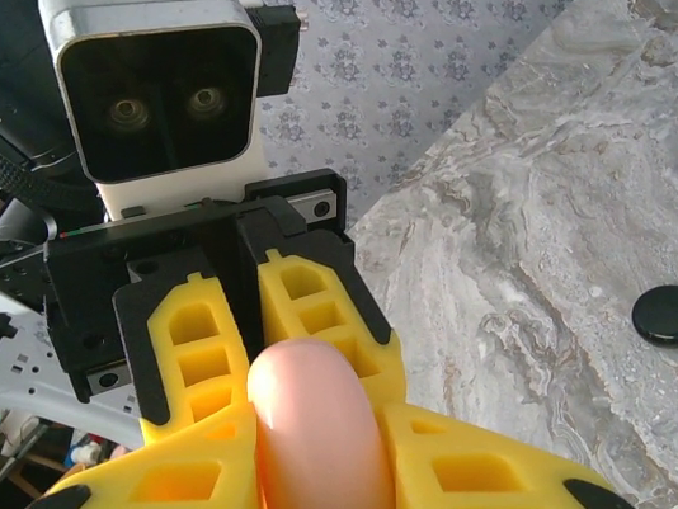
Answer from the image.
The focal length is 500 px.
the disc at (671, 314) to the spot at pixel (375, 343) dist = 35.0 cm
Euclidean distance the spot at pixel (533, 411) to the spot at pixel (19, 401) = 44.6 cm
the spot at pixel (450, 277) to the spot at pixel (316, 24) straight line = 37.1 cm
